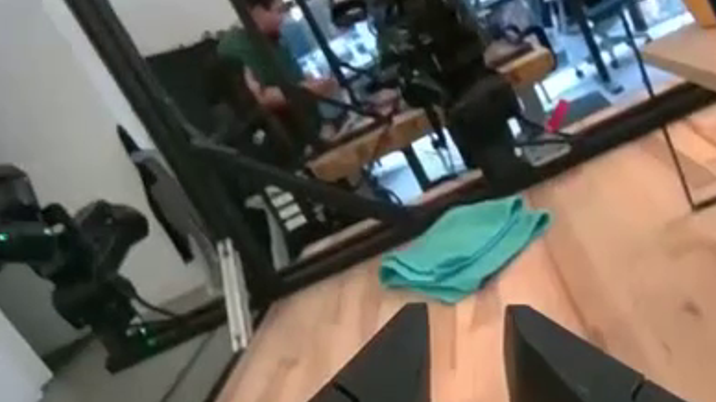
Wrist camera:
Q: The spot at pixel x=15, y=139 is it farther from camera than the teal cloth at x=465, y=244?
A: Yes.
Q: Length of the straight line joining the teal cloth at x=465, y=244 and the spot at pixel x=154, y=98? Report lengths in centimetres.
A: 43.0 cm.
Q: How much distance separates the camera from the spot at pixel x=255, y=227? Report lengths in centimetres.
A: 84.2 cm.
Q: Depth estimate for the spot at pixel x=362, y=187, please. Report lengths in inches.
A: 69.0 in.
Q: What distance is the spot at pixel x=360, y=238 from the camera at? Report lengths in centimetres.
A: 83.2 cm.
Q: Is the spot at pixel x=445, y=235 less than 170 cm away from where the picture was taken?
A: Yes.
